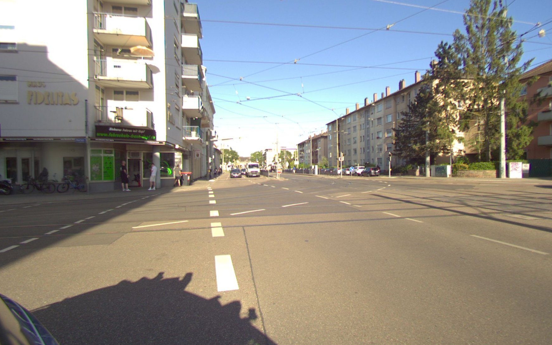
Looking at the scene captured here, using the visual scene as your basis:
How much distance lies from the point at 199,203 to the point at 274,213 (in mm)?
4097

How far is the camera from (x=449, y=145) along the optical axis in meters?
38.9

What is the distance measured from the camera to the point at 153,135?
69.7 ft

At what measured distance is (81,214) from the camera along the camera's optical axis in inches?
383

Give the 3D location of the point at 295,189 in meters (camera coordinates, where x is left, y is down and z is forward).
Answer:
(-1.17, 1.01, 18.89)

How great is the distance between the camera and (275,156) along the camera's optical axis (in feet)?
140

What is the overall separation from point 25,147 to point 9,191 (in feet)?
8.78

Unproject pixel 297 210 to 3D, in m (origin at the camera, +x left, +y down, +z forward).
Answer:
(-0.66, 1.14, 9.57)

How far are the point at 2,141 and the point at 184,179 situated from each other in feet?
37.6

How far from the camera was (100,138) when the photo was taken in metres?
18.9

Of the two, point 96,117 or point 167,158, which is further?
point 167,158

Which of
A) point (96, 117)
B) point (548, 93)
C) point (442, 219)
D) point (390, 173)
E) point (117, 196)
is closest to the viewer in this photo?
point (442, 219)

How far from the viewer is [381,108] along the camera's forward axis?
6327 centimetres

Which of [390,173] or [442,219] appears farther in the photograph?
[390,173]

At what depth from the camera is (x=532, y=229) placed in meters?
6.43

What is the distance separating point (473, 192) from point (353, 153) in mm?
64959

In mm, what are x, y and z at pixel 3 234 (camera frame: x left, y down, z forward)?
(5891, 1316, 6871)

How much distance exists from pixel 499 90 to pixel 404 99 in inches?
927

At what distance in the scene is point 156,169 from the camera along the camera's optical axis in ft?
72.9

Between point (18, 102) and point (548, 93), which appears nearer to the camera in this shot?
point (18, 102)

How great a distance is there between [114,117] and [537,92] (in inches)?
1561

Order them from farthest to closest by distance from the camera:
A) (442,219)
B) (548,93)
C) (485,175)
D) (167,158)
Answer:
(548,93)
(485,175)
(167,158)
(442,219)

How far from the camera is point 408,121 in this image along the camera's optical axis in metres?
47.9
